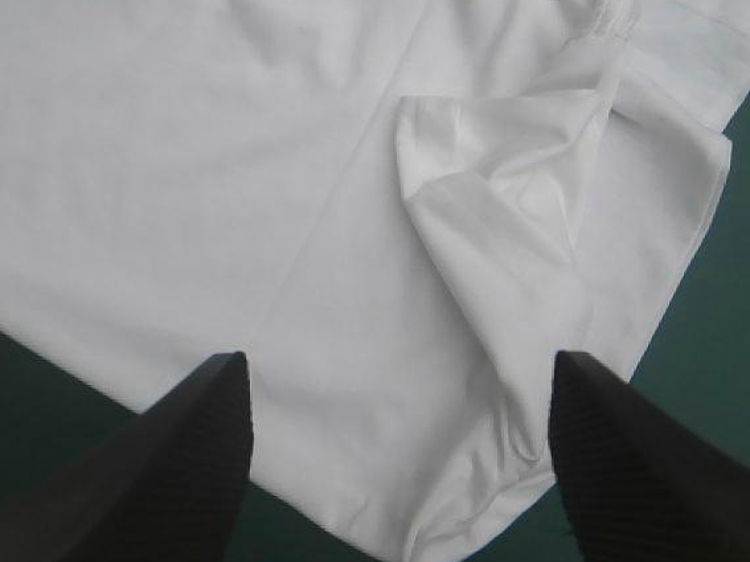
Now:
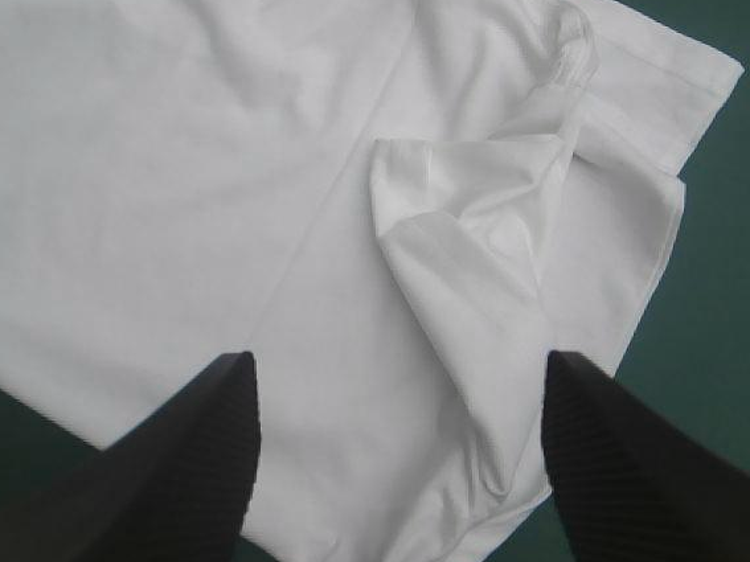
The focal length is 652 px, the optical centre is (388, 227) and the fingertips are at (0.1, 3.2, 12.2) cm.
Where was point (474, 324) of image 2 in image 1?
[504, 289]
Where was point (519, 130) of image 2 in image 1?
[553, 85]
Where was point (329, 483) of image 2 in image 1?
[357, 444]
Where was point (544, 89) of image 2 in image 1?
[581, 40]
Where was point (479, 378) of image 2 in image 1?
[510, 345]
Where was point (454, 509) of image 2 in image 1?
[484, 472]
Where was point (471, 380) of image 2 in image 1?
[501, 346]
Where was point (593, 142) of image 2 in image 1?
[633, 97]
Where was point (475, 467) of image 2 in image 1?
[505, 432]
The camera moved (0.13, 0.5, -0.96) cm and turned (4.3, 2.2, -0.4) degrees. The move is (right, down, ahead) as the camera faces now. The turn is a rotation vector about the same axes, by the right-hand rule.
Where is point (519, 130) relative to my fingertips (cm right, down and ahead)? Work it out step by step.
Same point in image 1: (553, 85)
Lens distortion: small
Without the rotation = (553, 85) rotated by (-4.3, -2.2, 0.4) degrees = (525, 138)
Shift in y = 138 − 130 = 8 px, too small to triangulate
Depth ≈ 31.1 cm
Right of the camera = (x − centre x) × depth / focal length = (519 − 388) × 31.1 / 652 = 6.2 cm
Down from the camera = (y − centre y) × depth / focal length = (130 − 227) × 31.1 / 652 = -4.6 cm
Offset = (right, down, depth) − fingertips = (6.2, -4.6, 31.1) − (0.1, 3.2, 12.2) = (6.1, -7.8, 18.9) cm
Between the fingers? no
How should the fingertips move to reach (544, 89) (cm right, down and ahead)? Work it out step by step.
Same point in image 1: (581, 40)
Lens distortion: small
Without the rotation = (581, 40) rotated by (-4.3, -2.2, 0.4) degrees = (552, 95)
Shift in x = 552 − 544 = 8 px, too small to triangulate
Depth ≈ 31.1 cm
Right of the camera = (x − centre x) × depth / focal length = (544 − 388) × 31.1 / 652 = 7.4 cm
Down from the camera = (y − centre y) × depth / focal length = (89 − 227) × 31.1 / 652 = -6.6 cm
Offset = (right, down, depth) − fingertips = (7.4, -6.6, 31.1) − (0.1, 3.2, 12.2) = (7.3, -9.8, 18.9) cm
Between the fingers? no
